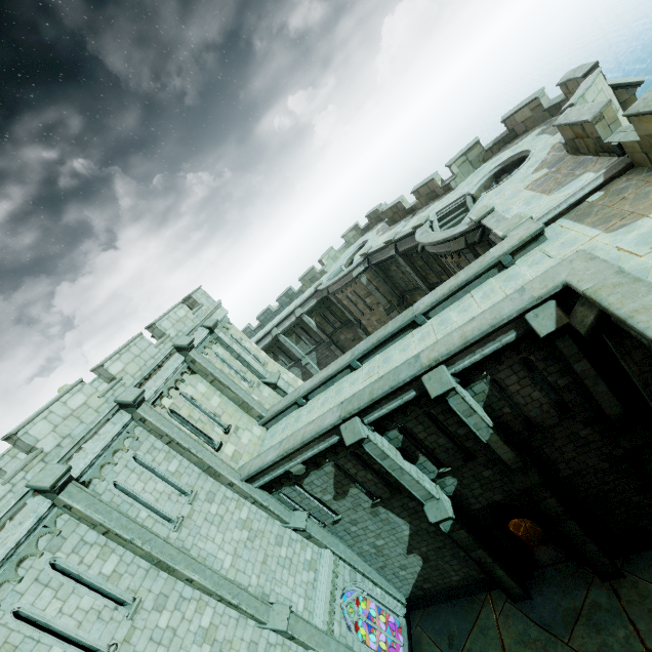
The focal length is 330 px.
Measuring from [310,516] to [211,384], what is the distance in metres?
7.15

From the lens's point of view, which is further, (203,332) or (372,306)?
(372,306)

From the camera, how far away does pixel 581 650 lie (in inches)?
414

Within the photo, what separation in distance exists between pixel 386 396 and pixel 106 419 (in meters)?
9.06

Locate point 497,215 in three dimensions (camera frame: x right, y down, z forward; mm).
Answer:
(6904, -4415, 13192)

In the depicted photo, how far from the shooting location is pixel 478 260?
11455 millimetres

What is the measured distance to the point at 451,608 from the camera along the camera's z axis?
13.9m

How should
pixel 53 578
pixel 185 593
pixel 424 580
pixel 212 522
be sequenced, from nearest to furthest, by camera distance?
pixel 53 578, pixel 185 593, pixel 212 522, pixel 424 580

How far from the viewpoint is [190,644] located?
9068mm

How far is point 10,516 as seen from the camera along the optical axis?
7.84 m

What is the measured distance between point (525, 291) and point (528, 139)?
14501 mm

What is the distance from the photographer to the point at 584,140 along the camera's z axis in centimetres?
1119

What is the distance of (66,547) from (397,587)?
13.4 m

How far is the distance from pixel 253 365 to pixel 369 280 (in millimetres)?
13630

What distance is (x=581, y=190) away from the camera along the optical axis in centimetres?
1036

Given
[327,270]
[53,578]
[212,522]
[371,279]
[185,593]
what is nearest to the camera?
[53,578]

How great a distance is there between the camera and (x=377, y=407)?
10.3 meters

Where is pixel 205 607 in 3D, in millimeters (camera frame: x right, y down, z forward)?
(-3614, 8455, 9834)

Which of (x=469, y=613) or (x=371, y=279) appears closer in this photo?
(x=469, y=613)

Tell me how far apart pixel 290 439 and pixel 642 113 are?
13.6 meters

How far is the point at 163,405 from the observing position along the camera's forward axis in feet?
41.6

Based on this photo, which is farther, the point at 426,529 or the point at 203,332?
the point at 203,332

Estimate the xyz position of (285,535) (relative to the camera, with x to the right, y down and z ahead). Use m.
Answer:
(-1.61, 8.37, 13.06)
